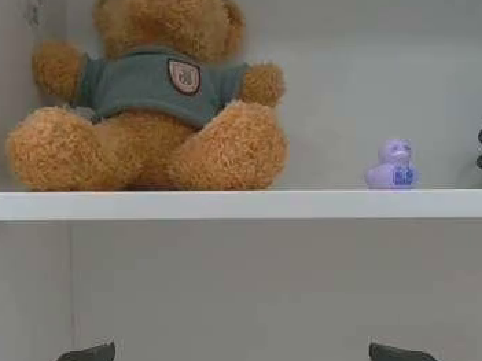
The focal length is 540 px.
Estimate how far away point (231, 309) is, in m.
0.600
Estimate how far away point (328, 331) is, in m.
0.601
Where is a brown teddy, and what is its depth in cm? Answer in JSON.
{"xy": [183, 122], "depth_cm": 45.9}
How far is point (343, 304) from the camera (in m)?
0.599
